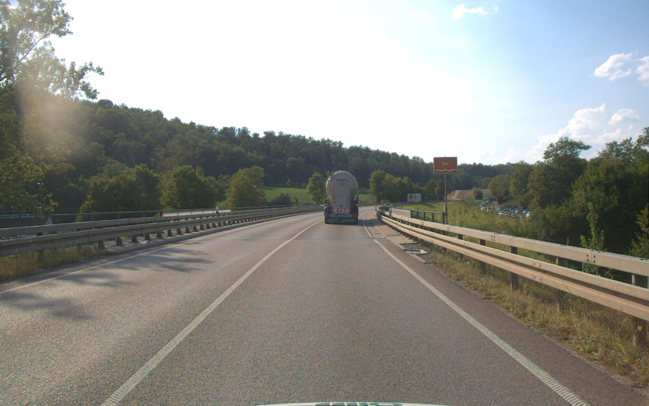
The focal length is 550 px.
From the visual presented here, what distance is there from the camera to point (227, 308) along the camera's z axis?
305 inches

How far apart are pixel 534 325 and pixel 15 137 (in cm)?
3521

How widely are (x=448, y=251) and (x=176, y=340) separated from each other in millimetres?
10223

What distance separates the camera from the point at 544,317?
284 inches

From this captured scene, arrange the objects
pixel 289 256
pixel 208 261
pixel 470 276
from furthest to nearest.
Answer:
pixel 289 256
pixel 208 261
pixel 470 276

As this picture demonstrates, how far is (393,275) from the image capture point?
37.4ft

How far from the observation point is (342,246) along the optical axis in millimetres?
18845

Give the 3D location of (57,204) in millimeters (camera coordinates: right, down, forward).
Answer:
(-18767, 283, 37633)

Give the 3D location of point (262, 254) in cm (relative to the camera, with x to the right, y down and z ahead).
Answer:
(-189, 149, 1544)

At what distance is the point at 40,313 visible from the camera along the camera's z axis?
737 cm

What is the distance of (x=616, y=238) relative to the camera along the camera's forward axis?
47037 millimetres

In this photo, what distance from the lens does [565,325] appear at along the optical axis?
6618 mm

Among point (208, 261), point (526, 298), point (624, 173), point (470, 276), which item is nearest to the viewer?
point (526, 298)

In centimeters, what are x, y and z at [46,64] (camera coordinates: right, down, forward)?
(-1583, -719, 3048)

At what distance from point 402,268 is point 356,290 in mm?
3592

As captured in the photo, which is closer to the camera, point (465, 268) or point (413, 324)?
point (413, 324)

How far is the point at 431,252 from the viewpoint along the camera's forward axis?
47.9ft

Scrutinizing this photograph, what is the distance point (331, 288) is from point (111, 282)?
4189mm

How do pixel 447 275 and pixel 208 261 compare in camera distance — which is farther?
pixel 208 261

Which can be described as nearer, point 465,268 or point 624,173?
point 465,268

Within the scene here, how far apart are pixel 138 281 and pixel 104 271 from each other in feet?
5.27

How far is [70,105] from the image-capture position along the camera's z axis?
35.8 metres

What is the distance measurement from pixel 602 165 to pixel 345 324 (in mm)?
48048
